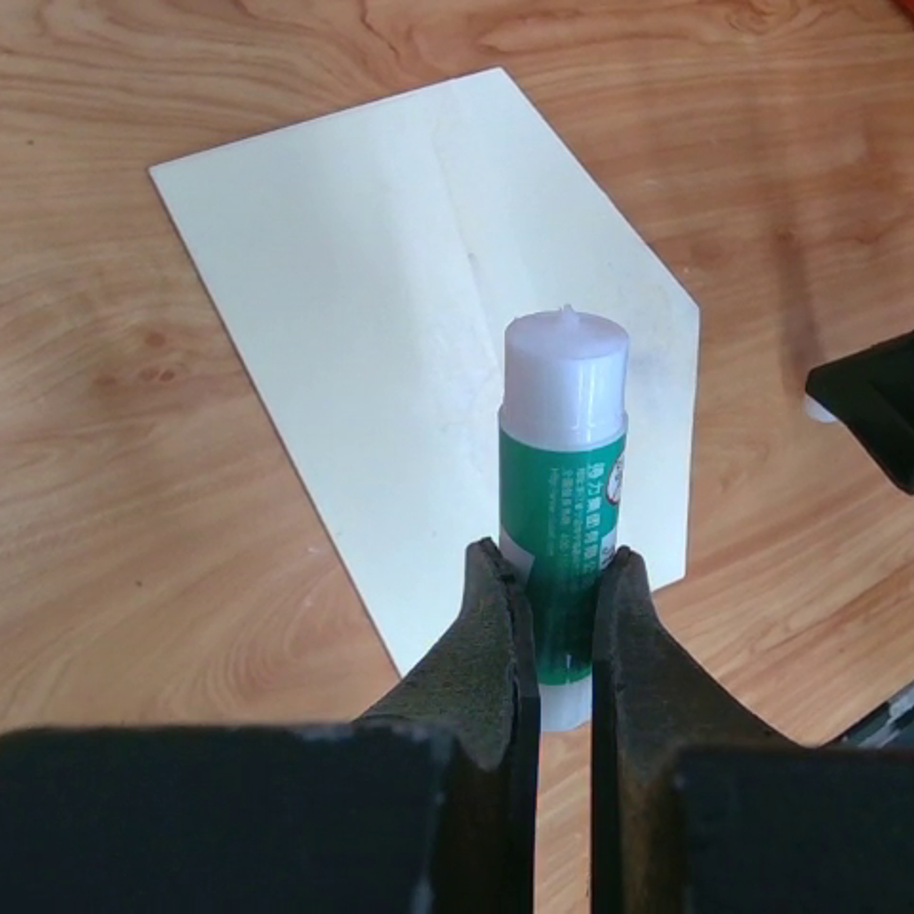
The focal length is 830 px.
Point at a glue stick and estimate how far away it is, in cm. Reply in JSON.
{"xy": [564, 419], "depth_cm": 11.4}
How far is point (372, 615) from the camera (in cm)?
29.6
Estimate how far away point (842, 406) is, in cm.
35.8
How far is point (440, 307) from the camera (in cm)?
30.1
